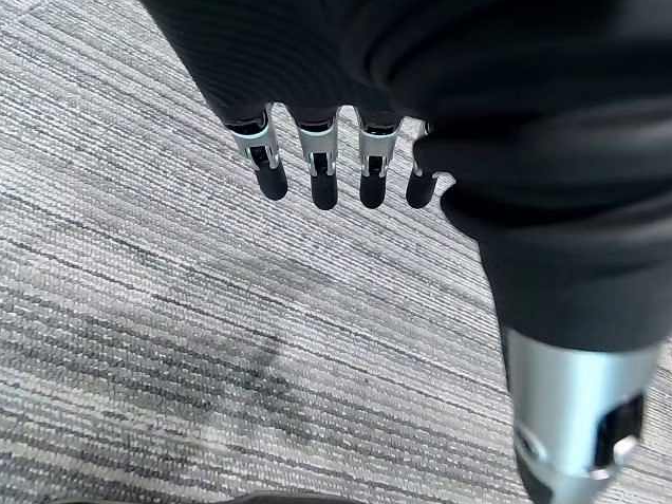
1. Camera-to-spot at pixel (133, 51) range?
31.3 centimeters
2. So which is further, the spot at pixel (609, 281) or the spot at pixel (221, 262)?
The spot at pixel (221, 262)
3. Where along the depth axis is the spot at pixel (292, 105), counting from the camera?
9.1 centimeters
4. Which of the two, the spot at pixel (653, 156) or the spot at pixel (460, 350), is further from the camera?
The spot at pixel (460, 350)
